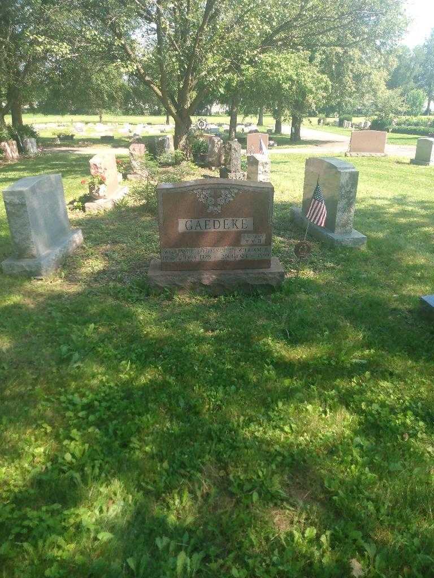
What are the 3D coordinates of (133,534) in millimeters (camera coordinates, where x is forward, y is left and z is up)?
(2291, 461, -1361)

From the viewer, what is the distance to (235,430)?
303 centimetres

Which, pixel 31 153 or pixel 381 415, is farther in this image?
pixel 31 153

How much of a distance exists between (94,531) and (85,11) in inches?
645

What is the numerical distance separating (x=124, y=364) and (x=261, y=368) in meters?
1.24

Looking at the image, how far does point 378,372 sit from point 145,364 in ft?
6.94

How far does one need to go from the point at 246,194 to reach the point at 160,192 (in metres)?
1.10

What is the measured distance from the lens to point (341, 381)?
3.61 m

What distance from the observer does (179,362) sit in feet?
12.6

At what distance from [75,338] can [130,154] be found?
10.5 m

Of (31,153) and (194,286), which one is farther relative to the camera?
(31,153)

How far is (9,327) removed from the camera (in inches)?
172

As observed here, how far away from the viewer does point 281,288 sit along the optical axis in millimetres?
5539

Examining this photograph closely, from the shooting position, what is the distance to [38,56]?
1845cm

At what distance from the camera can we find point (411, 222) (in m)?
9.16

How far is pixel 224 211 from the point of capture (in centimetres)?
535

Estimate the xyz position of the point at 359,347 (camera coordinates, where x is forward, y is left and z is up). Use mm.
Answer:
(4133, -1423, -583)

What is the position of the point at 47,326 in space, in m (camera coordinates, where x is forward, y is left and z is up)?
(4.43, 1.81, -0.40)

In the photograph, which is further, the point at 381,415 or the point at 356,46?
the point at 356,46

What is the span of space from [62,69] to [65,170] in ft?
28.4

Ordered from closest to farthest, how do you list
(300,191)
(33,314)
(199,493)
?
1. (199,493)
2. (33,314)
3. (300,191)

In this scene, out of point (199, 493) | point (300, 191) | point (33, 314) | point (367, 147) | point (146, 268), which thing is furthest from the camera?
point (367, 147)

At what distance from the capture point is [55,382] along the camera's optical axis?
3508 mm
